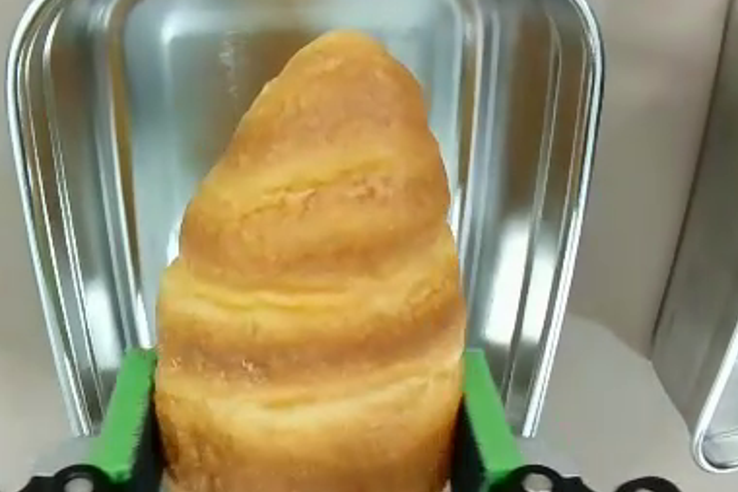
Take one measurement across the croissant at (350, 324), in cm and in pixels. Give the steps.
True span ≈ 5.3 cm
Endpoints: (158, 324), (465, 324)
Span in pixels = 465 - 158 = 307 px
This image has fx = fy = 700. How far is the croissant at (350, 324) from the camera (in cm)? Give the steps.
Depth = focal length · true span / span in pixels = 700 · 5.3 / 307 = 12.1 cm
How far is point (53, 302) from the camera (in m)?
0.155
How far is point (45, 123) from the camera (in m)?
0.150
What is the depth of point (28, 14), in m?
0.128
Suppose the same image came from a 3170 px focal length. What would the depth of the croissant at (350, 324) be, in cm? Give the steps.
Depth = focal length · true span / span in pixels = 3170 · 5.3 / 307 = 54.7 cm
